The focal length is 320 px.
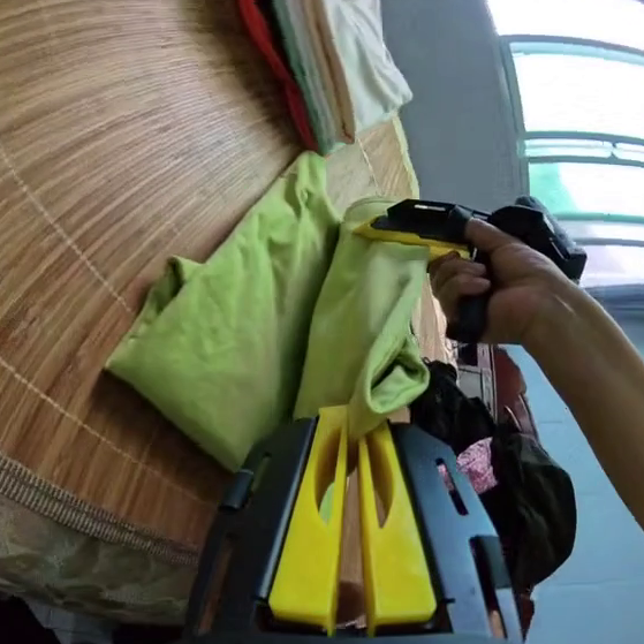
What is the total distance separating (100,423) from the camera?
0.476 ft

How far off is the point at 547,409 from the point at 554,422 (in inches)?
4.90

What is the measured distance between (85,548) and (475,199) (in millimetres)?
2674

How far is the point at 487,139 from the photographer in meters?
1.900

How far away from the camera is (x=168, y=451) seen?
18.1cm

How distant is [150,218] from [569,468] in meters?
2.589

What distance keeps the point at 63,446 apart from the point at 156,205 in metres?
0.160

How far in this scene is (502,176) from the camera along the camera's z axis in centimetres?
204.6

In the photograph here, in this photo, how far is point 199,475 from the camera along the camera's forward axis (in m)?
0.198

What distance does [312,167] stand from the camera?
40.1cm

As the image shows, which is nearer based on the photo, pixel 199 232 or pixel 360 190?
pixel 199 232

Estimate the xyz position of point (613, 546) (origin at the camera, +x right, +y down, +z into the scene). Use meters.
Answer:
(1.868, 1.262, 1.163)

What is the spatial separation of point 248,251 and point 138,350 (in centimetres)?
12.2

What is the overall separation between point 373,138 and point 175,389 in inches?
34.47

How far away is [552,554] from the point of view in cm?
68.3

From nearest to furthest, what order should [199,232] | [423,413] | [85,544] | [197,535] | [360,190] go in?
[85,544] → [197,535] → [199,232] → [360,190] → [423,413]

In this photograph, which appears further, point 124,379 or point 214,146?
point 214,146

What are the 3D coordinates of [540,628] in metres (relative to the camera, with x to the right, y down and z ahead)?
(1.263, 1.639, 0.984)

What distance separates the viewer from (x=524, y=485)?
2.667 feet

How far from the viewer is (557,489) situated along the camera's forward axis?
83.1cm

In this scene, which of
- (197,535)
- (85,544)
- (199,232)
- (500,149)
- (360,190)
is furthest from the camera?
(500,149)

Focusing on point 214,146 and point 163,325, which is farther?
point 214,146

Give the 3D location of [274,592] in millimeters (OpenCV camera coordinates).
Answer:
(-11, 55, 51)
